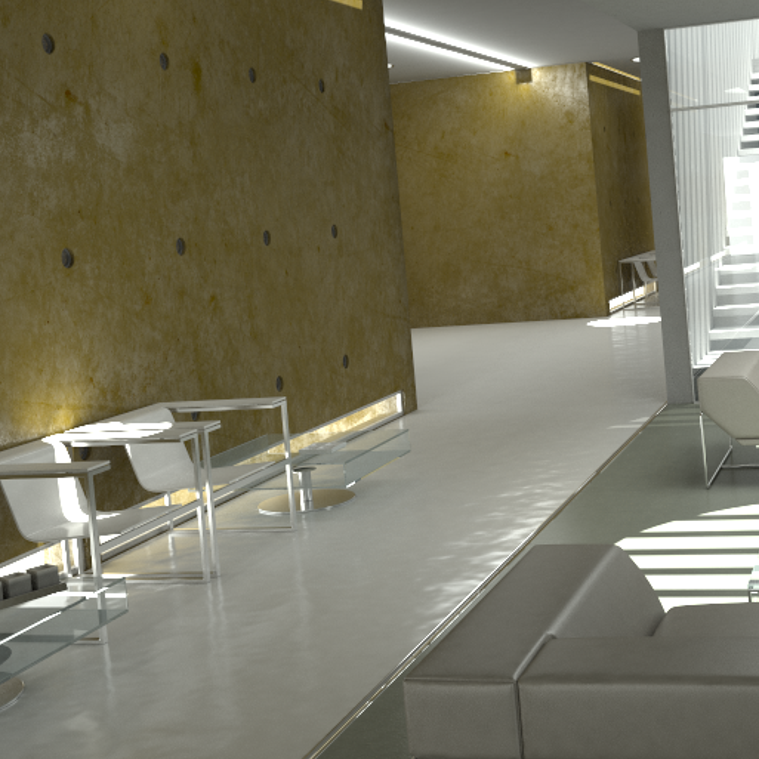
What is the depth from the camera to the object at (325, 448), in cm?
700.1
